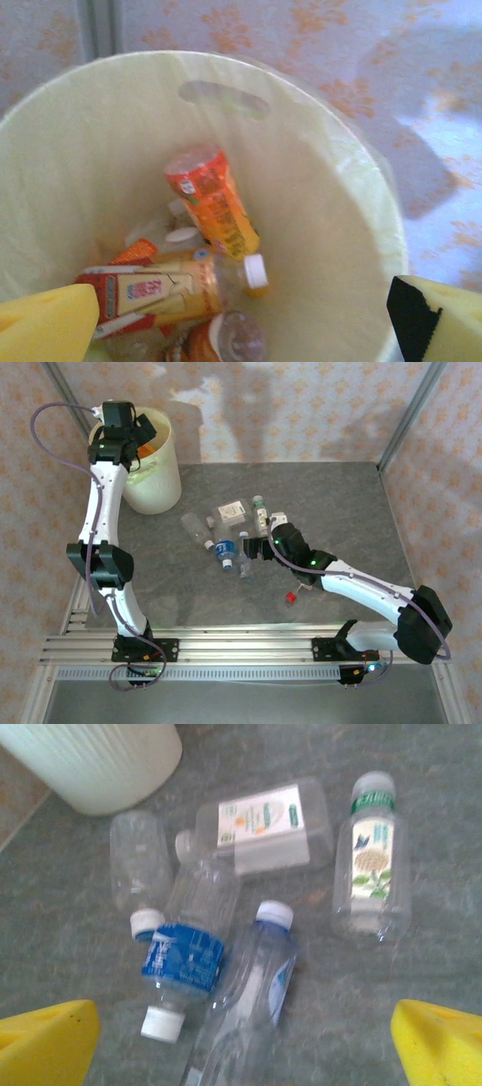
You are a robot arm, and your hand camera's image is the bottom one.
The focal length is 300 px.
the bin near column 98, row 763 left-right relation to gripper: left
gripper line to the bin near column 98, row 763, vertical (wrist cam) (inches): 2.7 up
